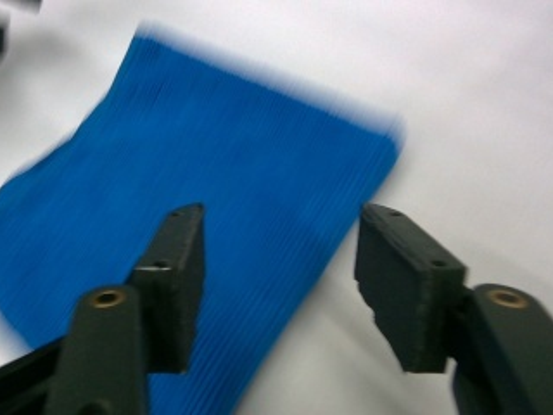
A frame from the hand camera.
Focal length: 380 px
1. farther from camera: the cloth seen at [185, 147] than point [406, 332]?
yes
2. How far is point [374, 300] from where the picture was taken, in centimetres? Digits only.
9.1
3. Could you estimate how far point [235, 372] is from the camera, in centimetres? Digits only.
13.1
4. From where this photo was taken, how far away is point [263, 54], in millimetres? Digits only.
222
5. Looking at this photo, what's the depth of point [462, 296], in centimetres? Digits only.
7.2
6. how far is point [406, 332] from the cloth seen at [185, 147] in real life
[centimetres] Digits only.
14.8
